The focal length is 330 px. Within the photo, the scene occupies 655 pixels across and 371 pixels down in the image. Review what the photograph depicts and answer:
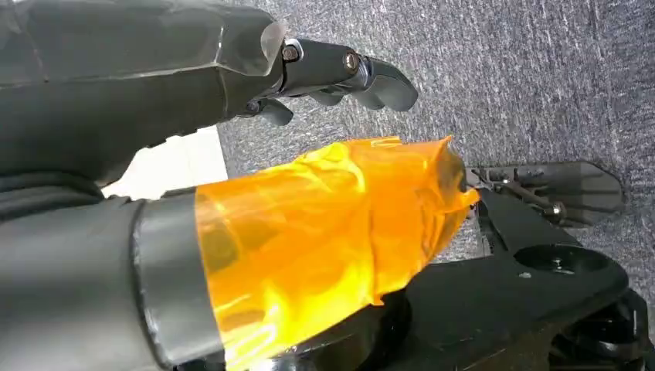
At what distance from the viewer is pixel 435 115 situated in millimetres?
552

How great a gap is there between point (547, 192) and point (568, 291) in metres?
0.35

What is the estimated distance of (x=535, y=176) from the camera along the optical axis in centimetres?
46.6

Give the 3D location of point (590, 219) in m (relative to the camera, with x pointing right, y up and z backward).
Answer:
(0.337, -0.038, -0.436)

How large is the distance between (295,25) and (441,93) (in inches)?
14.18

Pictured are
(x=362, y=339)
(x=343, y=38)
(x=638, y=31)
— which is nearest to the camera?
(x=362, y=339)

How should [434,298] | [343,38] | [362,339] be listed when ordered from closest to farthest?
1. [362,339]
2. [434,298]
3. [343,38]

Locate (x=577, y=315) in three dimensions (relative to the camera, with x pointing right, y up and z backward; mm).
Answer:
(109, -56, -148)

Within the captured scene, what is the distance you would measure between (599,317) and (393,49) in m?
0.51

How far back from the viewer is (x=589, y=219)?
43.7 centimetres

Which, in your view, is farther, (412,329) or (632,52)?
(632,52)

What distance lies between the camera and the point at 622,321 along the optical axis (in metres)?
0.17

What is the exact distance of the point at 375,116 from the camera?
62.7 centimetres

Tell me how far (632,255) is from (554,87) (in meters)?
0.24

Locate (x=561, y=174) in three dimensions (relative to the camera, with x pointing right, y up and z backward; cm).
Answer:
(30.5, 2.3, -44.6)

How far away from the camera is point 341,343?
0.370 ft

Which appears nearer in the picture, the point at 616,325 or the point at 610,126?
the point at 616,325

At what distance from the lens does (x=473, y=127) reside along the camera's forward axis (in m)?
0.52

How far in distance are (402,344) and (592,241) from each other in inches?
17.74

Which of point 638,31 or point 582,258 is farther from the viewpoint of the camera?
point 638,31

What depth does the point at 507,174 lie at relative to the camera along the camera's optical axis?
1.590ft

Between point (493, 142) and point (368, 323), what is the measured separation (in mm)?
463

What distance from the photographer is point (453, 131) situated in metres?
0.54
